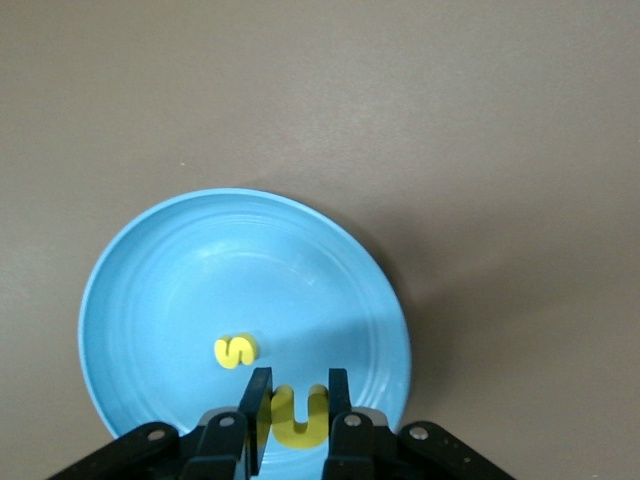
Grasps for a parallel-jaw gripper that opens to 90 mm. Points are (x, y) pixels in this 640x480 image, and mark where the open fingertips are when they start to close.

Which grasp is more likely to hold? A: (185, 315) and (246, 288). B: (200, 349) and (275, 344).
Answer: B

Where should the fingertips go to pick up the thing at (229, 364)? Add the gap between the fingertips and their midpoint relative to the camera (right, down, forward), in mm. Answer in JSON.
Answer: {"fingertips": [[190, 360], [287, 340]], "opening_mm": 66, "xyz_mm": [-53, 66, 241]}

